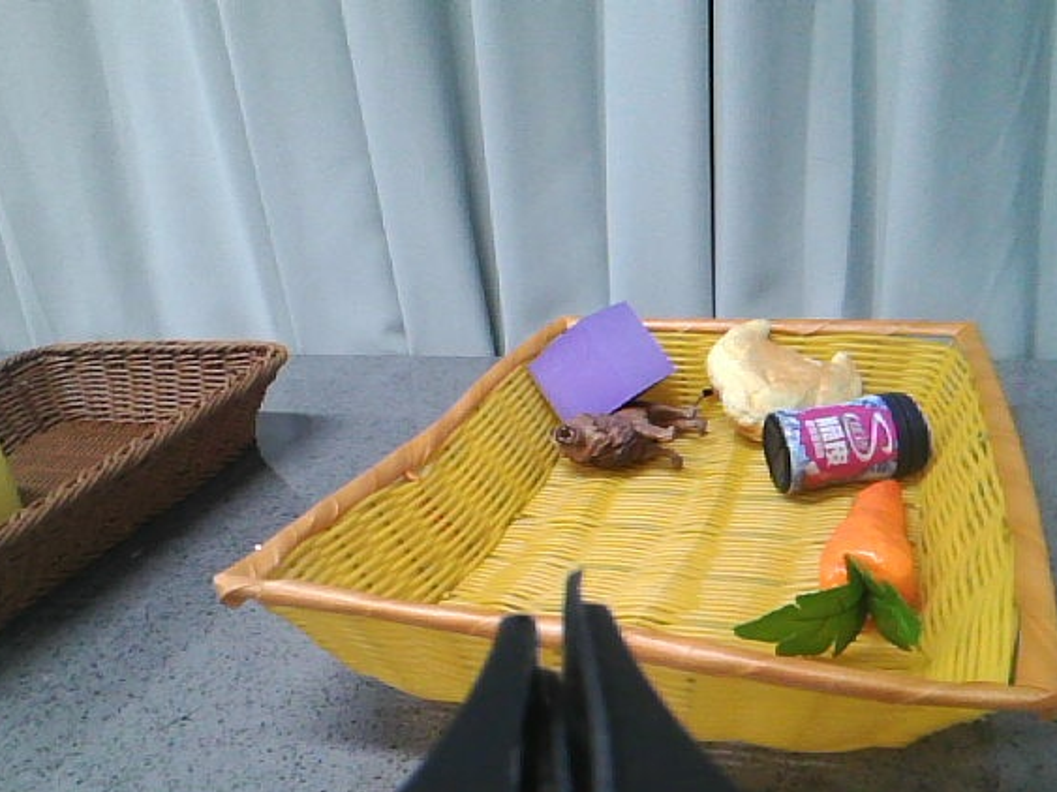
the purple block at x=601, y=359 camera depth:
0.587m
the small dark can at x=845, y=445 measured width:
0.044m
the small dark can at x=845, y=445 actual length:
0.089m
